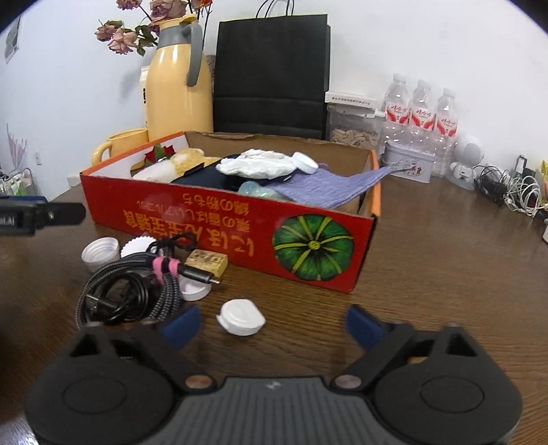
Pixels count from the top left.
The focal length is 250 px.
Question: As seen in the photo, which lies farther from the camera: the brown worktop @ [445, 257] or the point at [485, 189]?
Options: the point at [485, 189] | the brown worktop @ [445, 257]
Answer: the point at [485, 189]

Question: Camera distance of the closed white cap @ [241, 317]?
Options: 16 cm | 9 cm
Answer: 16 cm

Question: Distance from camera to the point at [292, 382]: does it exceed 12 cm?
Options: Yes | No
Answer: No

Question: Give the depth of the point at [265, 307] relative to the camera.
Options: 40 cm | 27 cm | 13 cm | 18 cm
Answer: 18 cm

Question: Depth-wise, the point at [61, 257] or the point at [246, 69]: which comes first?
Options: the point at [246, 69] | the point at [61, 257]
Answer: the point at [61, 257]

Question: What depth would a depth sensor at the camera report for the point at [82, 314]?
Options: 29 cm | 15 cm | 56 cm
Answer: 15 cm

